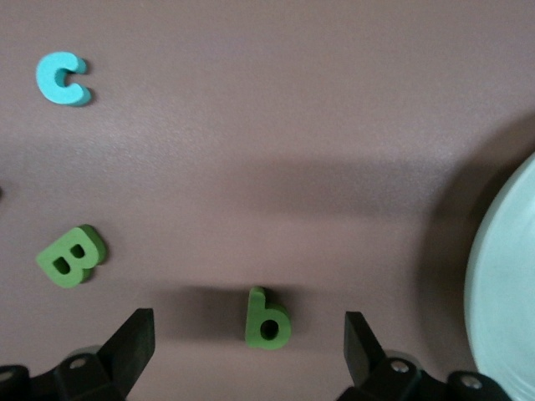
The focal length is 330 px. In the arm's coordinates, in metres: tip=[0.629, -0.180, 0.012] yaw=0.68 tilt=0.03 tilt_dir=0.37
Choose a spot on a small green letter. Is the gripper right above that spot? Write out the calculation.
Small green letter: pixel (268, 326)
Spot straight below the gripper: (250, 318)
Gap right in the image: about 0.010 m
Gap up in the image: about -0.008 m
Image right, in the arm's axes = (cos(yaw), sin(yaw)) = (cos(0.68), sin(0.68)) = (0.778, 0.629)
Image up, in the arm's axes = (-sin(yaw), cos(yaw)) = (-0.629, 0.778)
Move = gap right * image right + gap up * image up = 0.010 * (0.778, 0.629) + (-0.008) * (-0.629, 0.778) = (0.013, 0.000) m
Target = tip + move = (0.629, -0.180) + (0.013, 0.000) = (0.642, -0.180) m
Length of the move = sqrt(0.013^2 + 0.000^2) = 0.013 m
Lined up (within 0.02 m)? 0.013 < 0.02, so yes
